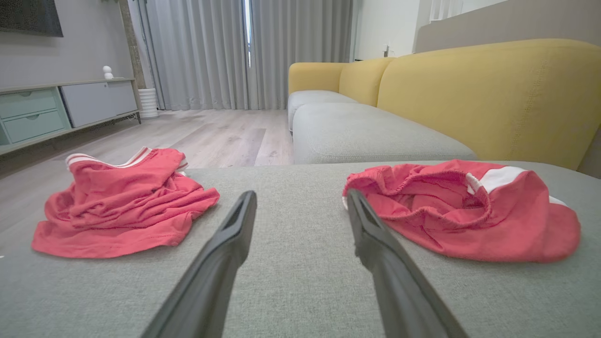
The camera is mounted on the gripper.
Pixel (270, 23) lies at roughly 323.8 cm from the camera.
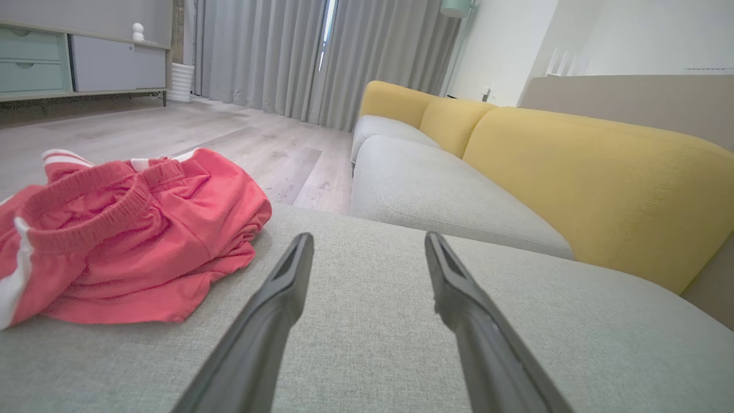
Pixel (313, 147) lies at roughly 242.9 cm from the camera.
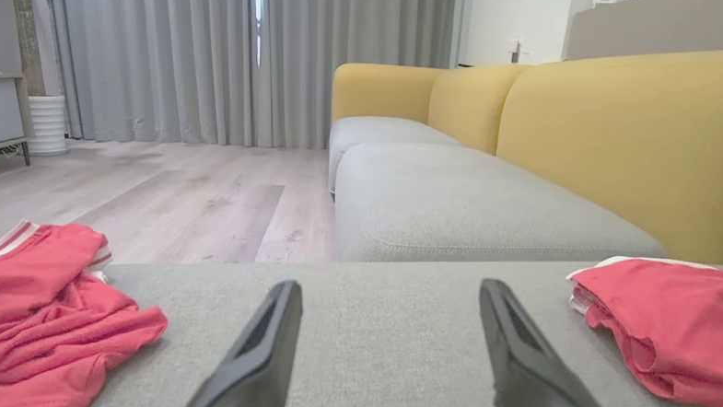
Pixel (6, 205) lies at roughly 191.5 cm from the camera.
